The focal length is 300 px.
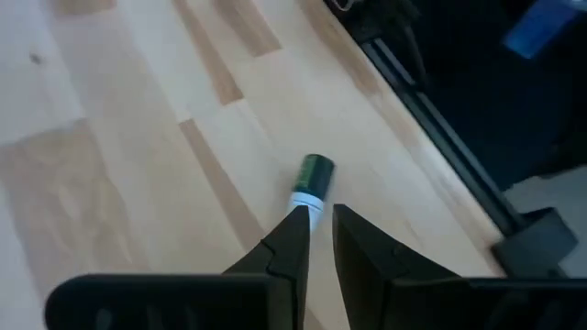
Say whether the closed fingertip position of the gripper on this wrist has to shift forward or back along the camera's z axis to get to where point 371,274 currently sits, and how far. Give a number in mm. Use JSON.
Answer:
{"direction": "back", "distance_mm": 43}

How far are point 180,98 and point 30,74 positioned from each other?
8.6 cm

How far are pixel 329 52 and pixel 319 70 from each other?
0.019 m

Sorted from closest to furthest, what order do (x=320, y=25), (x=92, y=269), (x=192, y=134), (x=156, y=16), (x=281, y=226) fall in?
(x=281, y=226)
(x=92, y=269)
(x=192, y=134)
(x=156, y=16)
(x=320, y=25)

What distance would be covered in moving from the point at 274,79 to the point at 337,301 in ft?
0.468

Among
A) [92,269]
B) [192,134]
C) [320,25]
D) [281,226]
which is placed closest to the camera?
[281,226]

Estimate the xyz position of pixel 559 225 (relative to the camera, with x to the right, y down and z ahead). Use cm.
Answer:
(17.0, 3.7, 19.0)

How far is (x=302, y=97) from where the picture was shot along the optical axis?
0.200 metres

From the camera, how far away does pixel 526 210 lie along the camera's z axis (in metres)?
0.204

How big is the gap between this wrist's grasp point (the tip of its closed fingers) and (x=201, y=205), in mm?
82

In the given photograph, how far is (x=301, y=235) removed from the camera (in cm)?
8.0

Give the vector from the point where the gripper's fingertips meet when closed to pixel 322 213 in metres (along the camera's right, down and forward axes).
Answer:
(0.005, 0.007, 0.064)

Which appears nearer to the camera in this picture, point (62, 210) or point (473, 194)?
point (62, 210)

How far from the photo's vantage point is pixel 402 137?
0.202m

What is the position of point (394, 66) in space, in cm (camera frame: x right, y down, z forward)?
(7.5, -7.6, 22.4)

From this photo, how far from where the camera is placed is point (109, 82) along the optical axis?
0.589ft

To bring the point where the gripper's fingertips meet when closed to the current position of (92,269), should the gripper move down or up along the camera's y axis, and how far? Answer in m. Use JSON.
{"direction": "down", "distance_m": 0.031}

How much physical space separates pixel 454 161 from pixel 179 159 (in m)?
0.178

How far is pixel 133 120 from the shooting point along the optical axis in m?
0.174

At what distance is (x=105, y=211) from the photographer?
0.153 meters

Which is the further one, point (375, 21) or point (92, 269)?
point (375, 21)

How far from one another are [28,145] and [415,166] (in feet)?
0.744

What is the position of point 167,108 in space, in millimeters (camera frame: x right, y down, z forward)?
(-78, -36, 180)

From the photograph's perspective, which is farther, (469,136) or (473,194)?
(469,136)

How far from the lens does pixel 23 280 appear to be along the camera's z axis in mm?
137

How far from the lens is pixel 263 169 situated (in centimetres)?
17.7

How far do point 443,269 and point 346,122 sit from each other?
146 mm
